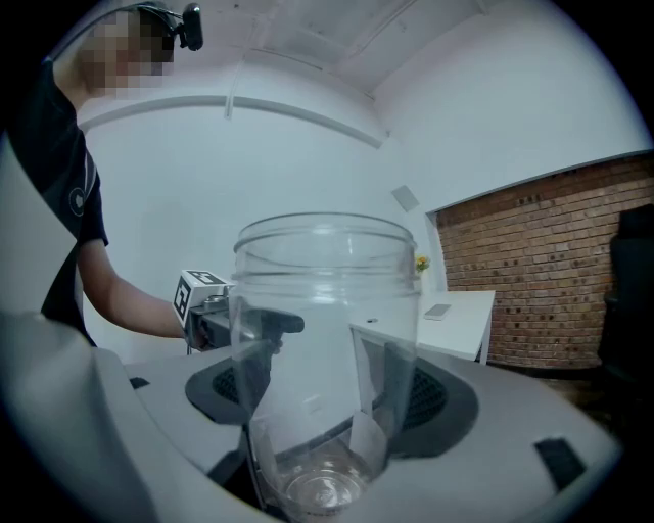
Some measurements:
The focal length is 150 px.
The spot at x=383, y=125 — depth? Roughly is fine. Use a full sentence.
Along the camera's viewing axis, the spot at x=383, y=125 is 46 inches out.
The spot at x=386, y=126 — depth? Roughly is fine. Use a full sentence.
Along the camera's viewing axis, the spot at x=386, y=126 is 47 inches out.
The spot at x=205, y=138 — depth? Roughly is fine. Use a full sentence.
Along the camera's viewing axis, the spot at x=205, y=138 is 21 inches out.
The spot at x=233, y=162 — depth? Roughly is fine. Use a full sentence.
Along the camera's viewing axis, the spot at x=233, y=162 is 24 inches out.
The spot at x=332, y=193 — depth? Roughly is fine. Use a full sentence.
Along the camera's viewing axis, the spot at x=332, y=193 is 34 inches out.
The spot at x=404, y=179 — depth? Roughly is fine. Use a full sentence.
Along the camera's viewing axis, the spot at x=404, y=179 is 42 inches out.
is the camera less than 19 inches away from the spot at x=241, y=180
no
